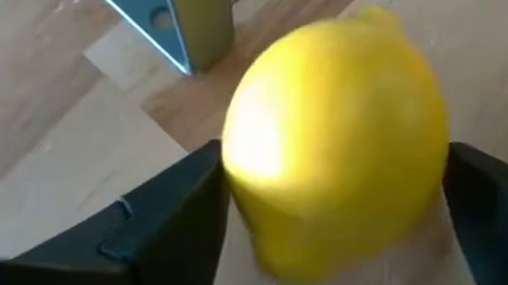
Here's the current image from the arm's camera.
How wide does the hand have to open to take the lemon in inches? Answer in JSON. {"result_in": 1.7}
